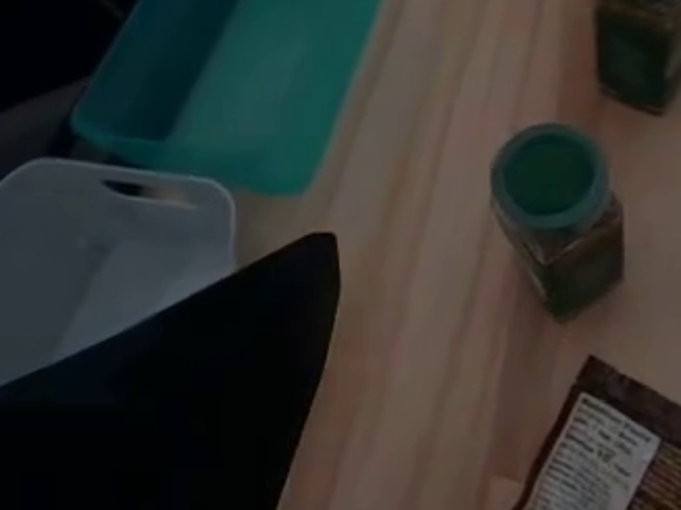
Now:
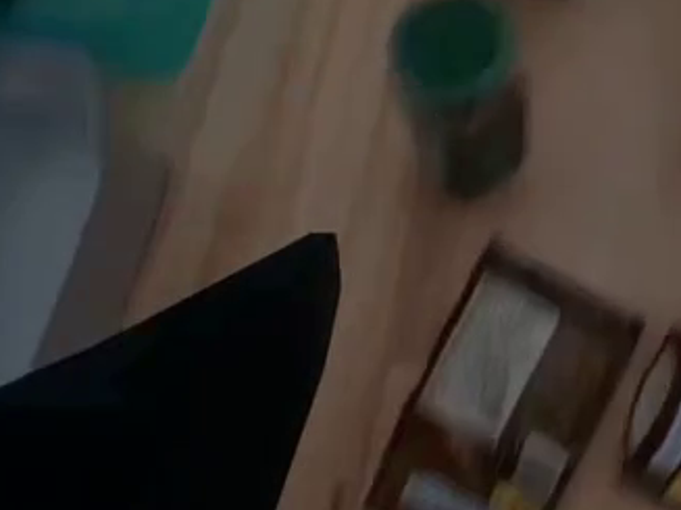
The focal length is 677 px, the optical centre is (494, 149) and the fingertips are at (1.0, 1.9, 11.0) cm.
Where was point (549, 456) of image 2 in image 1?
out of view
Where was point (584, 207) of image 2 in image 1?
out of view
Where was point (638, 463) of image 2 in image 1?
out of view
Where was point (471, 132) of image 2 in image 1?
[567, 257]
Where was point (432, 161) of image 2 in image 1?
[531, 281]
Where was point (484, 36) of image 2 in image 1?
[578, 168]
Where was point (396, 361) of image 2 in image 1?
[498, 476]
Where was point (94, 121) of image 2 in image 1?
[232, 246]
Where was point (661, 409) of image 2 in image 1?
out of view
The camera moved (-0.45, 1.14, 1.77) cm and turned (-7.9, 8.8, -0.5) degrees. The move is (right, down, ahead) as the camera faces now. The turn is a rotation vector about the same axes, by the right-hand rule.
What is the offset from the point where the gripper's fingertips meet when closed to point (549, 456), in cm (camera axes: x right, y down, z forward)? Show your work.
Same point in image 1: out of view, so can't triangulate
Depth ≈ 27.5 cm
Right of the camera = (x - centre x) · depth / focal length = (549 - 494) · 27.5 / 677 = 2.2 cm
Down from the camera = (y - centre y) · depth / focal length = (456 - 149) · 27.5 / 677 = 12.5 cm
From the fingertips = (right, down, depth) - fingertips = (2.2, 12.5, 27.5) - (1.0, 1.9, 11.0) = (1.2, 10.6, 16.5) cm
Between the fingers? no
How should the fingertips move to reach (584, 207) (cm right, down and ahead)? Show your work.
Same point in image 1: out of view, so can't triangulate
Depth ≈ 32.3 cm
Right of the camera = (x - centre x) · depth / focal length = (584 - 494) · 32.3 / 677 = 4.3 cm
Down from the camera = (y - centre y) · depth / focal length = (207 - 149) · 32.3 / 677 = 2.8 cm
From the fingertips = (right, down, depth) - fingertips = (4.3, 2.8, 32.3) - (1.0, 1.9, 11.0) = (3.3, 0.9, 21.3) cm
Between the fingers? no
